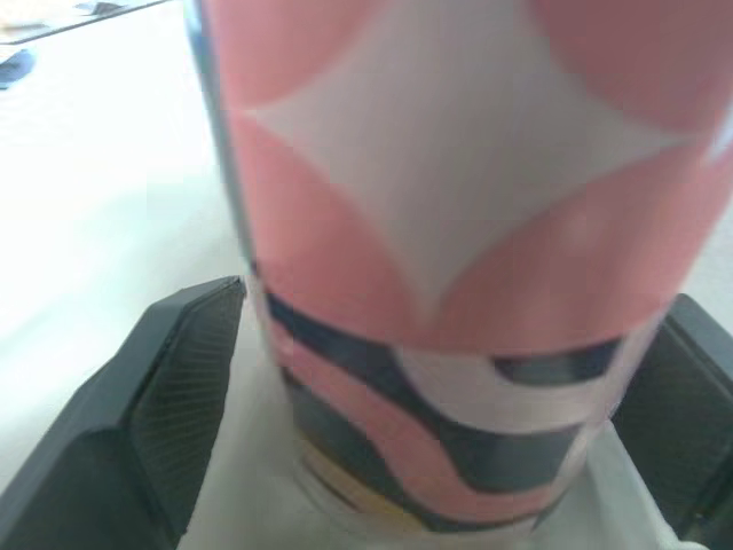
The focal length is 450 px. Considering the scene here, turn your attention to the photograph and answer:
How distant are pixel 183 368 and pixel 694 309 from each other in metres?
0.078

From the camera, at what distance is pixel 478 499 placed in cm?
6.1

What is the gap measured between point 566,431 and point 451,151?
42mm

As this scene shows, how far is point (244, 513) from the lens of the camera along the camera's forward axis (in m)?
0.077

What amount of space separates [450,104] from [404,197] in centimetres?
1.1

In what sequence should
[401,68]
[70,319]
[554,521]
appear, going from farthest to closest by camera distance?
1. [70,319]
2. [554,521]
3. [401,68]

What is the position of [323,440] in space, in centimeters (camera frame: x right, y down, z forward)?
(-0.7, 2.4, 6.6)

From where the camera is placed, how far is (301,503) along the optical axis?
7.8 centimetres

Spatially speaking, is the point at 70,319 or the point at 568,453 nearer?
the point at 568,453

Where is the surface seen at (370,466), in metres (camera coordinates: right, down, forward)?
(0.000, 0.027, 0.062)

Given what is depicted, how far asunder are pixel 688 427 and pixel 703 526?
0.044 ft

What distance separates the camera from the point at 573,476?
0.240ft

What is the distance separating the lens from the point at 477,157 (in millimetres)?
51

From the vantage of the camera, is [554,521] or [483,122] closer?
[483,122]

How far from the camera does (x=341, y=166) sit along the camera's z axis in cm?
5.5

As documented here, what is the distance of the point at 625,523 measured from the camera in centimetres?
7.4

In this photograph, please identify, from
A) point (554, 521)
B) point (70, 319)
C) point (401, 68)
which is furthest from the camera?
point (70, 319)

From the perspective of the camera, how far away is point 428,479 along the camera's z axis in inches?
2.38

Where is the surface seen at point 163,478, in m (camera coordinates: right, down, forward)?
(-0.028, 0.028, 0.061)

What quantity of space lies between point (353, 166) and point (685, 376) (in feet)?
0.177

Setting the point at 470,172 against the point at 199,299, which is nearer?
the point at 470,172

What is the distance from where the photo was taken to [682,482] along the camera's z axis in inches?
2.45

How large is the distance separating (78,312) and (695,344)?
0.439 ft
